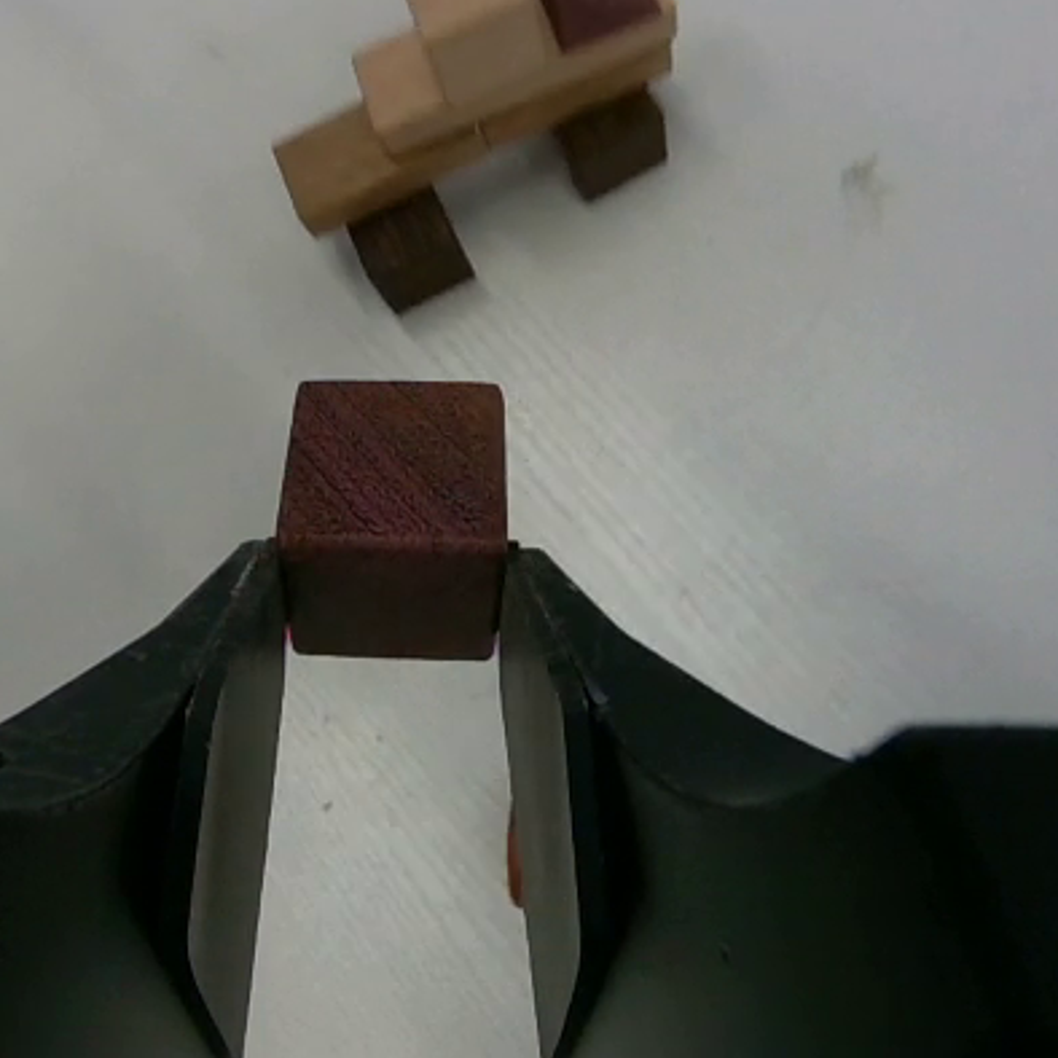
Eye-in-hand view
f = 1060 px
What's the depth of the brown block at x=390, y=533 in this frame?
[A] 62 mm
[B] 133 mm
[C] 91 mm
[B]
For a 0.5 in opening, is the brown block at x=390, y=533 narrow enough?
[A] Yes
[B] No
[B]
